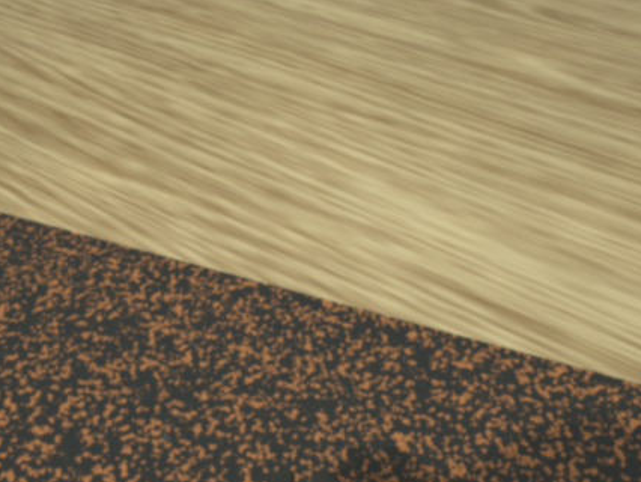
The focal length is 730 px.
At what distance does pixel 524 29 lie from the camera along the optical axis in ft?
1.312

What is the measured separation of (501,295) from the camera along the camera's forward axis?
8.91 inches

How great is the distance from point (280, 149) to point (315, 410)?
0.134m

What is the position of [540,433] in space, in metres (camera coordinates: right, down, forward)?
(0.056, 0.049, 0.184)

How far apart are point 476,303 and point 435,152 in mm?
90

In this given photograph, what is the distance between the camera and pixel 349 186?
276 millimetres

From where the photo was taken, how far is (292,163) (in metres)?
0.289

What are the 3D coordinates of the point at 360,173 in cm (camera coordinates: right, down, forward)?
(1.5, -2.6, 28.3)

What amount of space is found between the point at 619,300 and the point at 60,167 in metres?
0.208

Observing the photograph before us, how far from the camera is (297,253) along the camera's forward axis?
0.244m

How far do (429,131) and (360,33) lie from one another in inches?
4.31

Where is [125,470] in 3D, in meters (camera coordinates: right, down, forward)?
(-0.047, 0.055, 0.178)

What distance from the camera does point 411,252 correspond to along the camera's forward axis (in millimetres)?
244

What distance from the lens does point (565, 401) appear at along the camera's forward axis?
0.631 ft

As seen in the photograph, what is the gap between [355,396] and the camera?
195mm

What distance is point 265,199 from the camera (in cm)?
26.9
